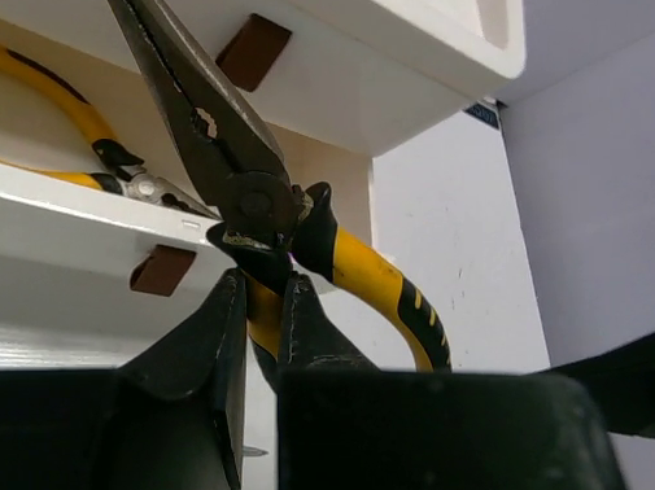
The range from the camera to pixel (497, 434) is 3 centimeters.
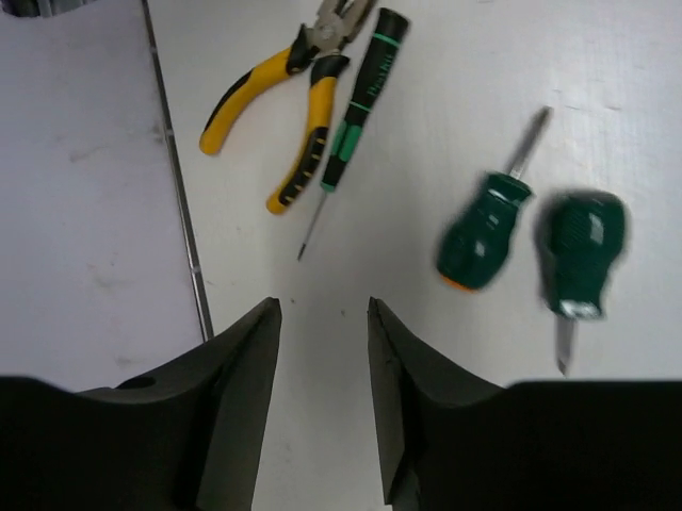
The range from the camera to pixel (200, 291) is 30 centimeters.
